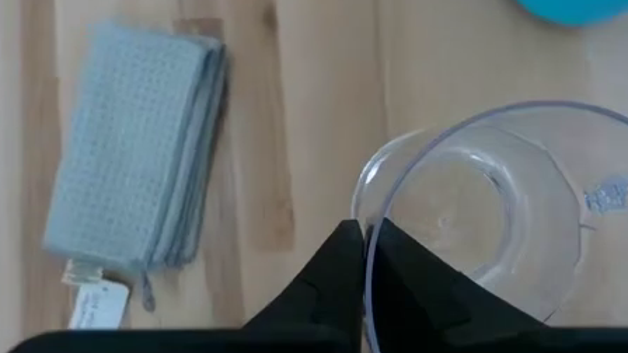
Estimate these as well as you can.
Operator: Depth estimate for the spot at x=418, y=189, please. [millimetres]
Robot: 167 millimetres from the camera.
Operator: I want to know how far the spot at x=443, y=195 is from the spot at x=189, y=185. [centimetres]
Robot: Around 22 centimetres.
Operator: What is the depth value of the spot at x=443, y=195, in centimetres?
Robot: It's about 17 centimetres away.
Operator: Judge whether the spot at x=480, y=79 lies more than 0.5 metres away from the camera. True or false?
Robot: false
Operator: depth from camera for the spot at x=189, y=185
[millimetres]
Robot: It's about 341 millimetres away.
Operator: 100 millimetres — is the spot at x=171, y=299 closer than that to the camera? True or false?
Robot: false
